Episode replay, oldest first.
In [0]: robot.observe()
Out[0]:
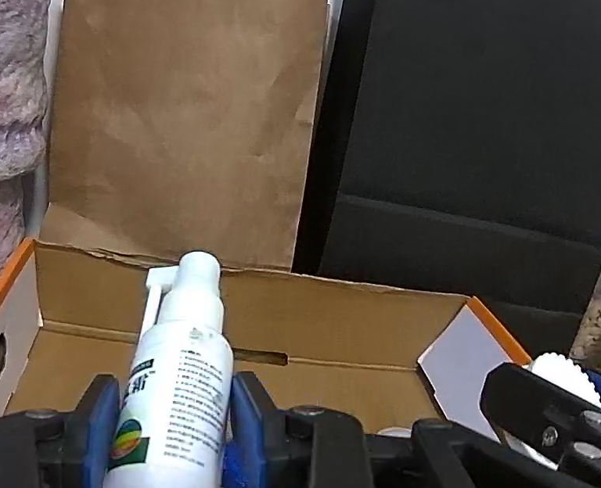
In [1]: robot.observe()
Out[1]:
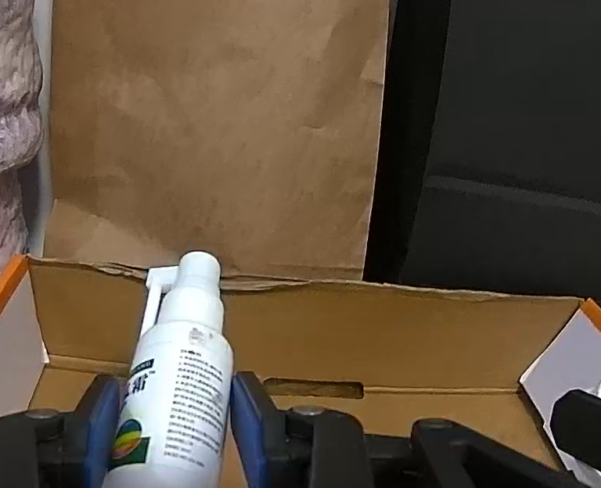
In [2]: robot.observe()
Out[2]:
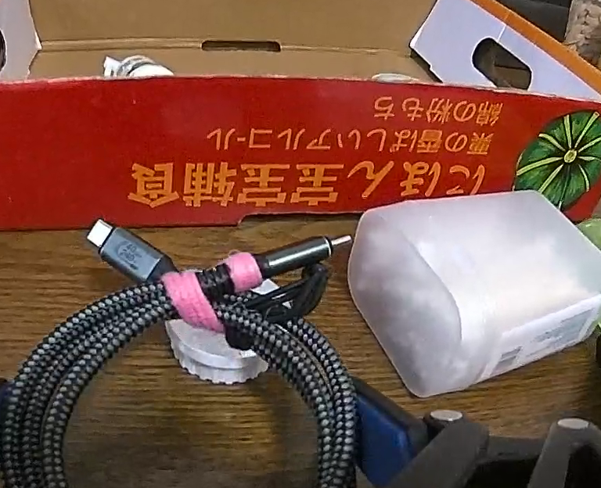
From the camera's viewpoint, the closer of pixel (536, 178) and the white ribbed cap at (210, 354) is the white ribbed cap at (210, 354).
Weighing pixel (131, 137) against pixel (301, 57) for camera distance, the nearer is pixel (131, 137).
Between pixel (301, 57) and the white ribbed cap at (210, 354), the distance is 30.4 centimetres.
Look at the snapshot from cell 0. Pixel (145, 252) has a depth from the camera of 44.9 centimetres.
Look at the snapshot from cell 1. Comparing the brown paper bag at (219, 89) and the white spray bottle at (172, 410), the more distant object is the brown paper bag.
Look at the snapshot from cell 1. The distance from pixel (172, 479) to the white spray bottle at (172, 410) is 1.9 centimetres.
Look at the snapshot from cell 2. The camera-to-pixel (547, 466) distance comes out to 8.3 centimetres.
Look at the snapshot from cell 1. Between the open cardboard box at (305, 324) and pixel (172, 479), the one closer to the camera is pixel (172, 479).
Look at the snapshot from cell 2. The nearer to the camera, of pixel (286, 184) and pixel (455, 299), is pixel (455, 299).
